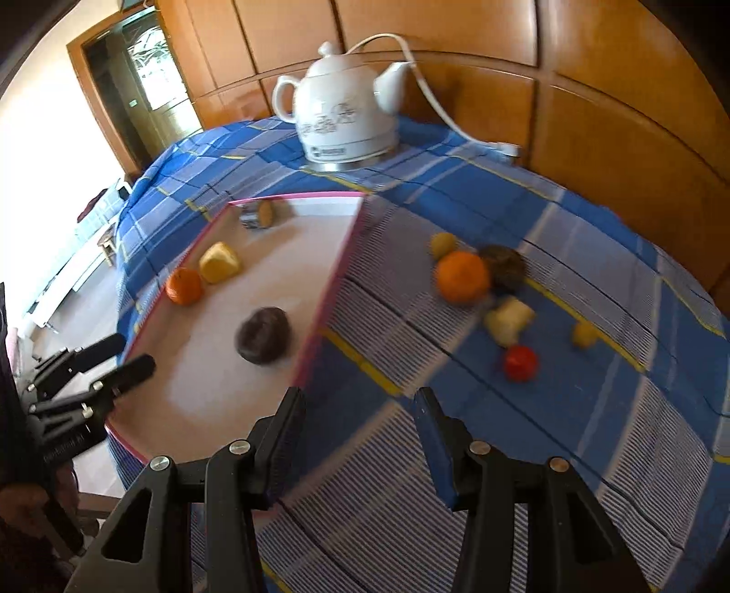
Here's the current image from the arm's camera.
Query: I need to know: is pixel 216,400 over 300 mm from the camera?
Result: No.
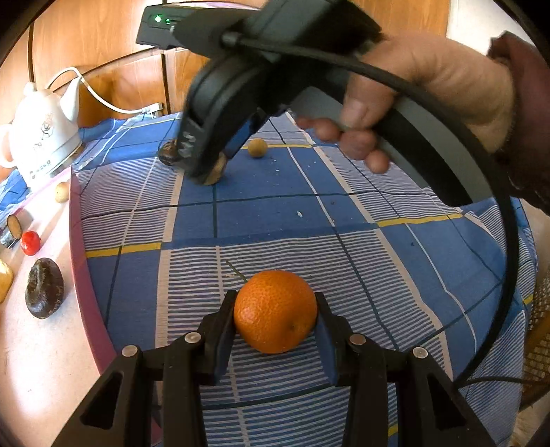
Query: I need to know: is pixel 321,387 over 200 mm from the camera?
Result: No.
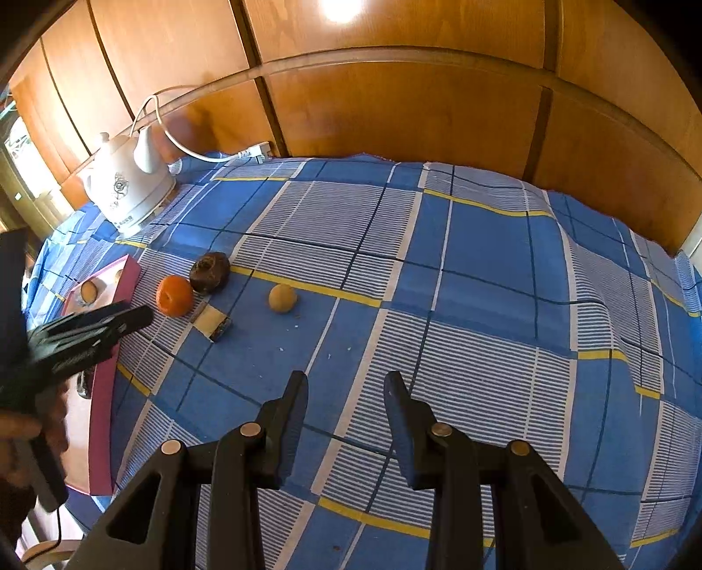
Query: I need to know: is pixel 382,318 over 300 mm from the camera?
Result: No.
